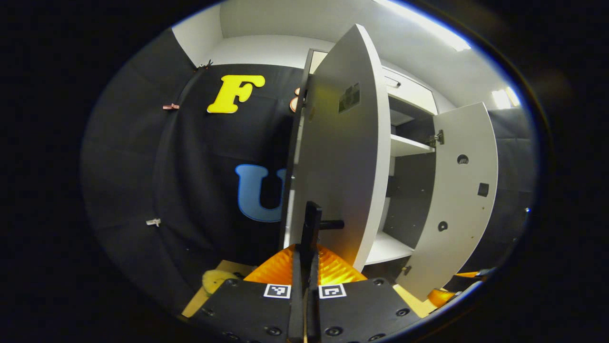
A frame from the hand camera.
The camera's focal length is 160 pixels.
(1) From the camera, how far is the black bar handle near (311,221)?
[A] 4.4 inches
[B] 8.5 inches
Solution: A
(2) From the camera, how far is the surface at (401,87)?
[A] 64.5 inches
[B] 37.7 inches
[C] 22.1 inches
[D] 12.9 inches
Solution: D
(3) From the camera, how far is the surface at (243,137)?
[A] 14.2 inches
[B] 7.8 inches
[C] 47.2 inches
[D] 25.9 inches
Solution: D
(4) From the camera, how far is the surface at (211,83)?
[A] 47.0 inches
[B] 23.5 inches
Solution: B
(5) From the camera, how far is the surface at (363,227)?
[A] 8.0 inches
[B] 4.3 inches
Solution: B
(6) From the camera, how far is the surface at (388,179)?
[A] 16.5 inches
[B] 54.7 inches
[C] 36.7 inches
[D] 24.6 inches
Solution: D
